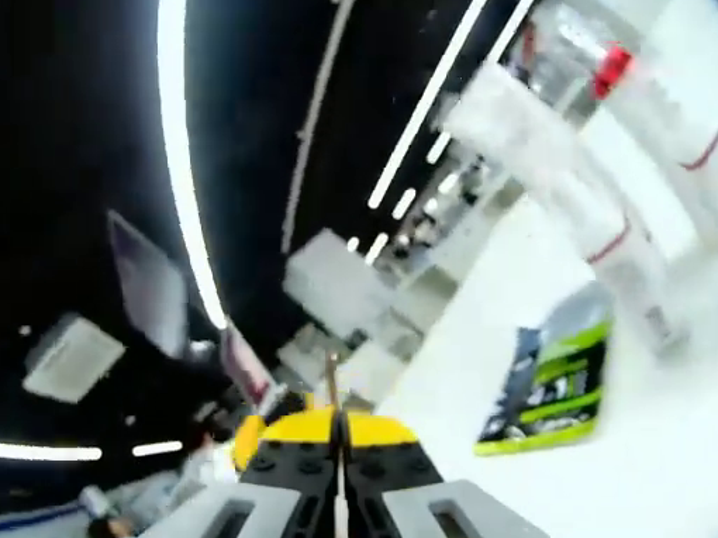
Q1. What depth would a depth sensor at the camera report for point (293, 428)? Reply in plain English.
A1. 0.09 m.

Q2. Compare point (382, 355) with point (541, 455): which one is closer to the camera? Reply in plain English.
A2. Point (541, 455), by the look of it.

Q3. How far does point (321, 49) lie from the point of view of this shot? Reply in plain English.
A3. Depth: 2.24 m.

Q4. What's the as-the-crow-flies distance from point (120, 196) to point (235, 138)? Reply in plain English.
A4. The distance is about 1.18 m.

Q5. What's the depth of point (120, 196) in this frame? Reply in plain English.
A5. Roughly 1.73 m from the viewpoint.

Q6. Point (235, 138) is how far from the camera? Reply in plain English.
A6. 2.42 m, roughly.

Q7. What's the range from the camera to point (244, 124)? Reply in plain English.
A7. Estimated at 2.38 m.

